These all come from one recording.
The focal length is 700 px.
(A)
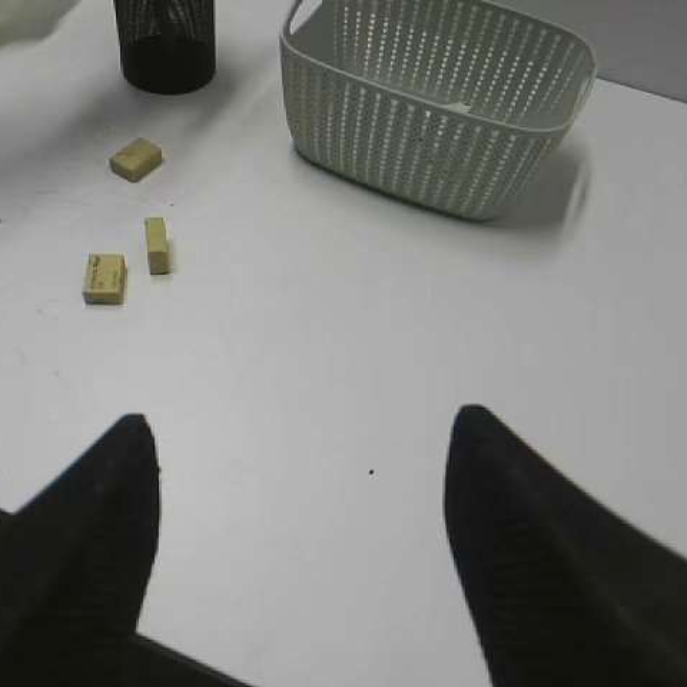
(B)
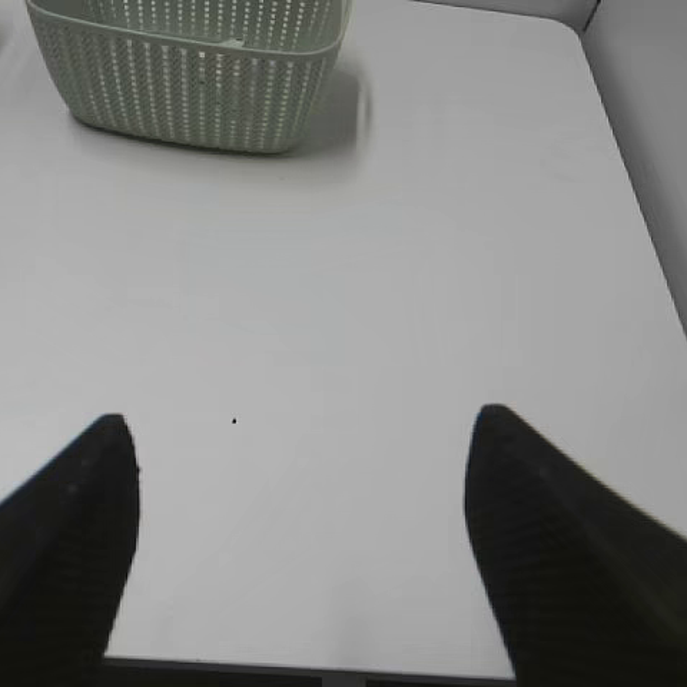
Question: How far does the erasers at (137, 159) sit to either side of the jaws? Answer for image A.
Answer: left by 112mm

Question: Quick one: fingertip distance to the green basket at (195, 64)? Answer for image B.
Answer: ~365mm

